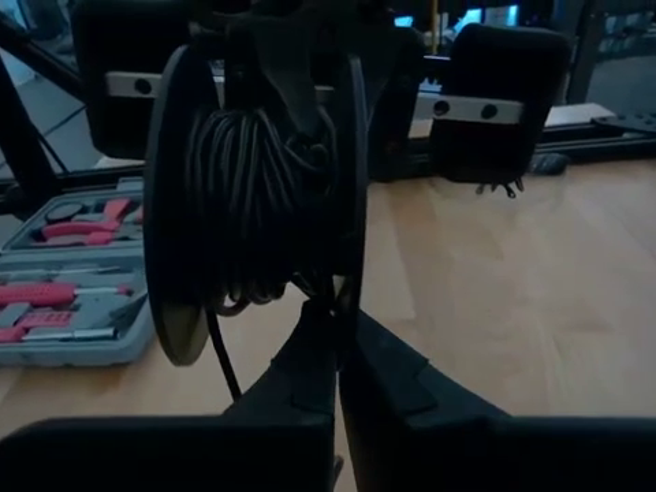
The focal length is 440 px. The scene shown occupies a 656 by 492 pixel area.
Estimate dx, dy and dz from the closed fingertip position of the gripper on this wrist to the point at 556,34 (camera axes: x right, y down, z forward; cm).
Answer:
(8.5, -9.9, 6.6)

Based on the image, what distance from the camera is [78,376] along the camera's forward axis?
0.313 metres

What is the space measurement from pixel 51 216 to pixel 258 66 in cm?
42.9

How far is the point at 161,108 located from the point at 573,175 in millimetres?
504

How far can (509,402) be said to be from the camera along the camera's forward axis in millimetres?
276

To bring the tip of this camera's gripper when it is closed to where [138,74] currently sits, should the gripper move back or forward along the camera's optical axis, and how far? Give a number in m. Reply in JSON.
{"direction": "forward", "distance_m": 0.060}

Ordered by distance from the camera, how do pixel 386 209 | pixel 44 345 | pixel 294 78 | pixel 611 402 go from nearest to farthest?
1. pixel 294 78
2. pixel 611 402
3. pixel 44 345
4. pixel 386 209

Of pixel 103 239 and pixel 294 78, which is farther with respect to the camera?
pixel 103 239

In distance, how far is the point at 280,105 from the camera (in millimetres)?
140

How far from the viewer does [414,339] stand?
321mm

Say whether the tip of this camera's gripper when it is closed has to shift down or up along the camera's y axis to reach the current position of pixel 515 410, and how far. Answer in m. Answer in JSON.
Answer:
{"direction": "down", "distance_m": 0.079}

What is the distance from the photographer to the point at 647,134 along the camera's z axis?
0.518 meters

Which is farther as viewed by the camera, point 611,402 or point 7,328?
point 7,328

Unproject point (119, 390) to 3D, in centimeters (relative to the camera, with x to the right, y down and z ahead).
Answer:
(-14.7, 10.1, 30.0)

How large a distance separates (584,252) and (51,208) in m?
0.548

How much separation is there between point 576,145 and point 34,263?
0.581 metres

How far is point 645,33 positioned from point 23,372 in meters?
3.325

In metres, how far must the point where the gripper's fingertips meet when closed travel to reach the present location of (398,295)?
0.258

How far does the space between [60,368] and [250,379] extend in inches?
5.92

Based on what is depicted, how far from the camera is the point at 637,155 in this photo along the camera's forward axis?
51.2 cm

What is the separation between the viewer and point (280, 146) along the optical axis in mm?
102

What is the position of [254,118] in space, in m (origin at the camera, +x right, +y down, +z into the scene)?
(-0.017, -0.030, 0.104)

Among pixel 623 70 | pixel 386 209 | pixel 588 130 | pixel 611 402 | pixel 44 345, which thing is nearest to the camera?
pixel 611 402

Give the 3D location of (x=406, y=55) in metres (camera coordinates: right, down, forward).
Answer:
(0.028, -0.070, 0.164)

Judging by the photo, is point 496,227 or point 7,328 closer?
point 7,328

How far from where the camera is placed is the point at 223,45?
0.516 feet

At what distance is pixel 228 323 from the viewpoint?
34.8 cm
